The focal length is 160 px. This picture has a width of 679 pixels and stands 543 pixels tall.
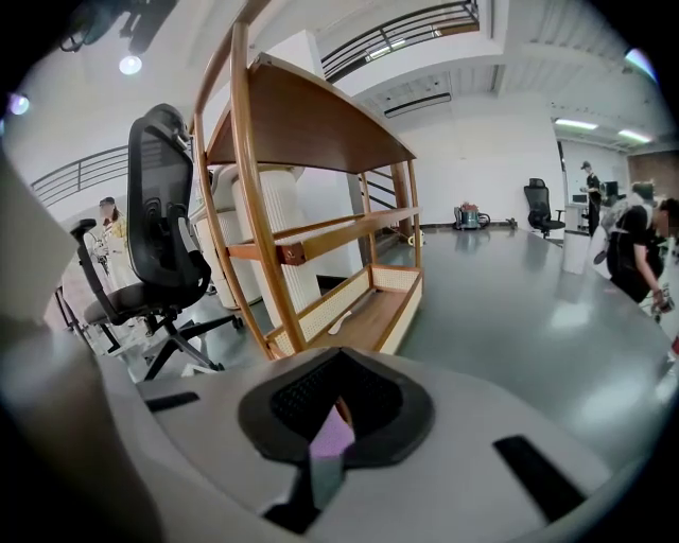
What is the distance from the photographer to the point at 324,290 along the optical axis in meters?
1.045

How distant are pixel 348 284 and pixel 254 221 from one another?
0.584 m

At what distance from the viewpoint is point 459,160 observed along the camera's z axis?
6.489 ft

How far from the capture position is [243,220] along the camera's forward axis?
523mm

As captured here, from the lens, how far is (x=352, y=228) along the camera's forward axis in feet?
0.710

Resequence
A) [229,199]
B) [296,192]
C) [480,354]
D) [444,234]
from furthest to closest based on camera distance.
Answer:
[444,234], [229,199], [296,192], [480,354]

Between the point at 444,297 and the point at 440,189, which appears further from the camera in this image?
the point at 440,189

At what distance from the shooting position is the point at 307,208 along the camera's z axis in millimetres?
962

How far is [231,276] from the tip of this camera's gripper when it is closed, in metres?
0.307

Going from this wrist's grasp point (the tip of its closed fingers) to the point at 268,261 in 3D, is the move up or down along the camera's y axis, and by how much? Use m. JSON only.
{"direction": "up", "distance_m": 0.063}

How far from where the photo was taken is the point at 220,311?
1.040 m

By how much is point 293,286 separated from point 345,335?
28.1cm

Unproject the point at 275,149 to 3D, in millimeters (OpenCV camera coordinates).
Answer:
(-148, -274, 287)

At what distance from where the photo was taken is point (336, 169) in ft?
1.805

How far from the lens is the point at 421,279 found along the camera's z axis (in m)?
0.631

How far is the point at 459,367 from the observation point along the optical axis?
1.189 ft

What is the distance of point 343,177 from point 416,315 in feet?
2.655

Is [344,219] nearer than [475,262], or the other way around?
[344,219]

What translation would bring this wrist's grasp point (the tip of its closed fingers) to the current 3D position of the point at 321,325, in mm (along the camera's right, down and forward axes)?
(-70, 151, 486)

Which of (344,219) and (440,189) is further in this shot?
(440,189)

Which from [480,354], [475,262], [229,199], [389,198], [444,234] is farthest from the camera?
[389,198]

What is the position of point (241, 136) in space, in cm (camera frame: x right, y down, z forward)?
(-9.4, -12.7, 10.7)

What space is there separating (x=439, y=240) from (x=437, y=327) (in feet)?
5.326

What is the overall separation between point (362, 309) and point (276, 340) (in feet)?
1.373

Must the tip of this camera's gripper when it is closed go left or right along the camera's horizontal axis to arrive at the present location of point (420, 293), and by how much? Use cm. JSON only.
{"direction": "right", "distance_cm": 34.9}

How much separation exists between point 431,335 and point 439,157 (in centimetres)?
306.8

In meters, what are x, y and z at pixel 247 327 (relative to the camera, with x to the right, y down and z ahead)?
(-0.533, 0.312, 0.798)
